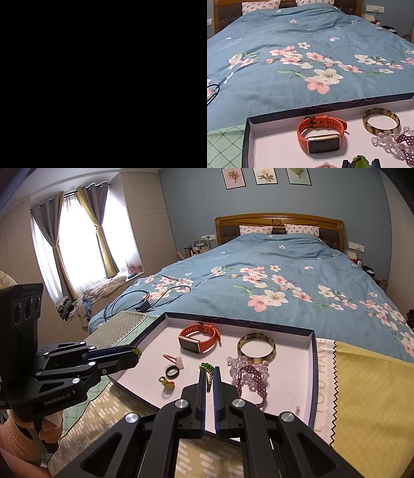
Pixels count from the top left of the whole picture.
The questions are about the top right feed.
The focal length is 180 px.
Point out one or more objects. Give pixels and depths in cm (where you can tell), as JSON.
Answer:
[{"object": "orange smartwatch", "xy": [322, 135]}, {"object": "tortoiseshell bangle", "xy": [381, 121]}, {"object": "blue floral quilt", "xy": [297, 51], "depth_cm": 78.9}, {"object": "shallow white tray", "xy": [274, 165], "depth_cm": 21.4}]

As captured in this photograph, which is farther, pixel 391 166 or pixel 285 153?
pixel 285 153

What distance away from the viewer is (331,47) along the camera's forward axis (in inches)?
36.99

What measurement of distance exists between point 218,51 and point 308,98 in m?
0.763

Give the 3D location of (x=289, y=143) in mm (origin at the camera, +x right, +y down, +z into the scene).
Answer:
(-31, 80, 246)

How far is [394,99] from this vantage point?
0.297 metres

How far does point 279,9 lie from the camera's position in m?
1.840

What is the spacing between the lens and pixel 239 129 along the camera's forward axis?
0.276 meters

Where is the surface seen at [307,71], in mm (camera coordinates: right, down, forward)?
(-9, -38, 577)

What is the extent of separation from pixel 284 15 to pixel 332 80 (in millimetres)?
1419

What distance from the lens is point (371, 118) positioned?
11.17 inches

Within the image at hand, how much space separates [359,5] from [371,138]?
2.152m

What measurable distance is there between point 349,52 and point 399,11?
1.845 metres

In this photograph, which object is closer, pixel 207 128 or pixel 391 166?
pixel 391 166

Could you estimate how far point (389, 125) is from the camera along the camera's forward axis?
0.265m

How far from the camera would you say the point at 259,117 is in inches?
10.29

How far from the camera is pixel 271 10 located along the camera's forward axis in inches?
71.36
